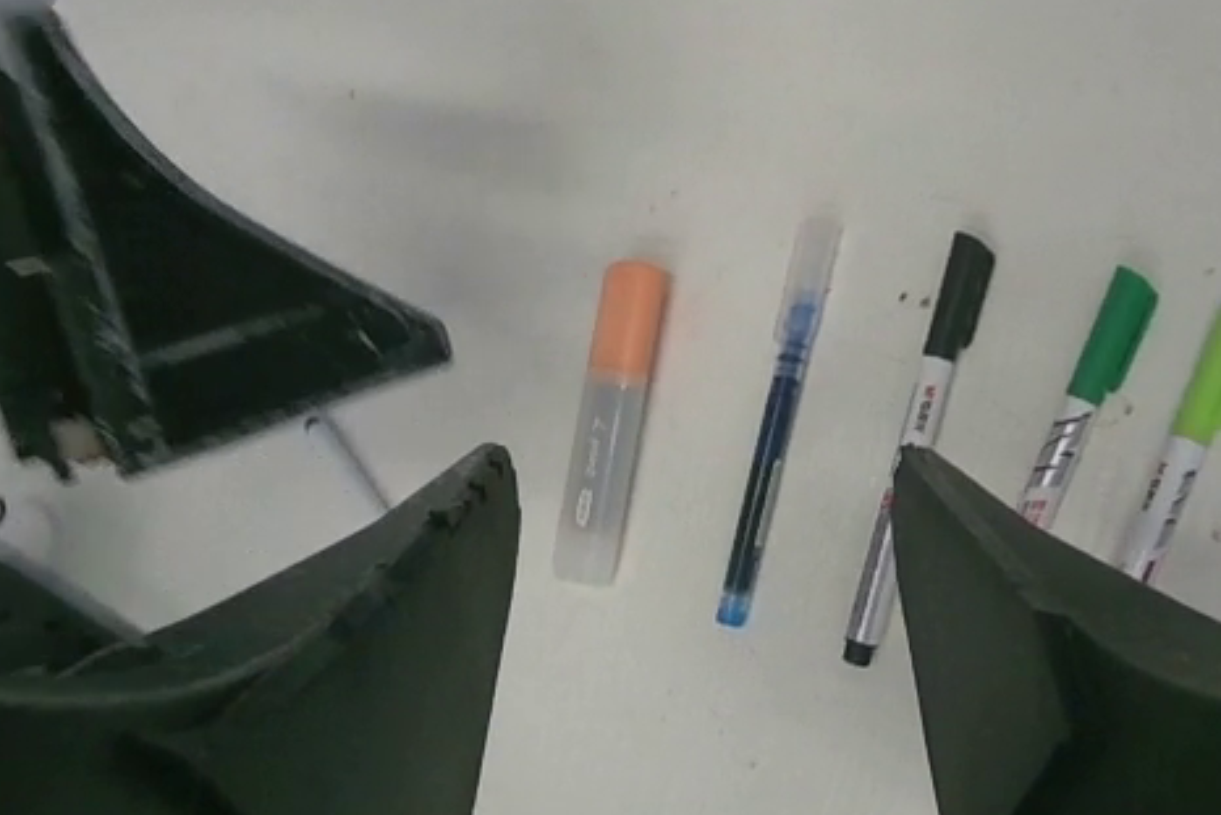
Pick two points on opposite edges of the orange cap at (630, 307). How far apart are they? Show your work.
Actual span ≈ 4.2 cm
Edge pixels: (617, 376), (640, 263)
Apparent span = √((640 - 617)² + (376 - 263)²) = 115 px
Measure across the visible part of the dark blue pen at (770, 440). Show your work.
Actual span ≈ 14.3 cm
Edge pixels: (728, 625), (822, 219)
Apparent span = √((822 - 728)² + (625 - 219)²) = 417 px
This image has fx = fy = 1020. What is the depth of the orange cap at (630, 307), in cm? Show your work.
Distance = focal length × actual span / apparent span = 1020 × 4.2 / 115 = 37.3 cm
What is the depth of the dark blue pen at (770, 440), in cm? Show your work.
Distance = focal length × actual span / apparent span = 1020 × 14.3 / 417 = 35.0 cm
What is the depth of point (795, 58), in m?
0.38
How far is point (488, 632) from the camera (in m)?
0.12
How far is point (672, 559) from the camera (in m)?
0.36
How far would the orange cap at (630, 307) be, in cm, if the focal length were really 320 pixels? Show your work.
Distance = focal length × actual span / apparent span = 320 × 4.2 / 115 = 11.7 cm
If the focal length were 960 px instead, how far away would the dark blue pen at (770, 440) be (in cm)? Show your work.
Distance = focal length × actual span / apparent span = 960 × 14.3 / 417 = 32.9 cm
